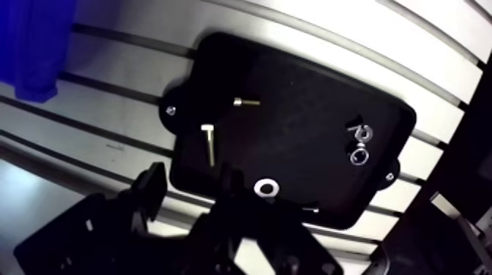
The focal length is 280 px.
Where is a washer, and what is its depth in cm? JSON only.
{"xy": [265, 188], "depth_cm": 27.5}
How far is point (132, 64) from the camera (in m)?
0.226
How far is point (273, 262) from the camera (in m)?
0.118
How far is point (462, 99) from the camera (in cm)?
22.2
